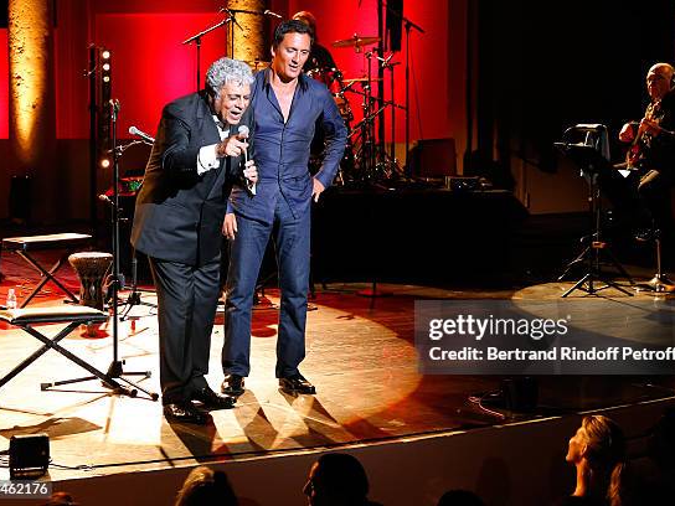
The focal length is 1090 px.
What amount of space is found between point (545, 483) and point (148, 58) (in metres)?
11.3

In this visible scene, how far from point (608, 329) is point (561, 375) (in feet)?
3.91

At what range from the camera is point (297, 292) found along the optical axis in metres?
5.70

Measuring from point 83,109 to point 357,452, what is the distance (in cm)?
1162

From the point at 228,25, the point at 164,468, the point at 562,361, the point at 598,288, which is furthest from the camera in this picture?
the point at 228,25

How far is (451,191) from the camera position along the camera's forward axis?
10.2 meters

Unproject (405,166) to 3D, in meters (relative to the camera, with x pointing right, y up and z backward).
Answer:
(0.84, 1.07, -13.56)

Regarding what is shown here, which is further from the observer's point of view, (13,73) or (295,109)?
(13,73)

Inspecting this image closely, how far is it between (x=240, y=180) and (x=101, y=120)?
567 cm

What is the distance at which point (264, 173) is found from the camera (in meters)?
5.62

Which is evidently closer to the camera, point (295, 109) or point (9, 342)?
point (295, 109)

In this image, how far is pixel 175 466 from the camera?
438 cm

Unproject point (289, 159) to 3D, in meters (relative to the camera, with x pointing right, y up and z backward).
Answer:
(-0.25, 0.49, -5.65)

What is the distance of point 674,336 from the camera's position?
283 inches

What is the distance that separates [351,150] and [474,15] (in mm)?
3034

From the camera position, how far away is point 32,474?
13.8 ft

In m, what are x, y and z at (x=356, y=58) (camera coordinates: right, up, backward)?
(0.26, 2.60, -14.59)

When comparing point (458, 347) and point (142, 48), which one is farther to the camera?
point (142, 48)

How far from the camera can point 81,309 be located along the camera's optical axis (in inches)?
221

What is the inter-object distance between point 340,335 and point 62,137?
9.23m

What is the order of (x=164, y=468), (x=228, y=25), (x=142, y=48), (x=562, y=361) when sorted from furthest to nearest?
(x=142, y=48) > (x=228, y=25) > (x=562, y=361) > (x=164, y=468)

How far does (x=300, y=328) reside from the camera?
5736mm

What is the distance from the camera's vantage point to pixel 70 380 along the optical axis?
582 centimetres
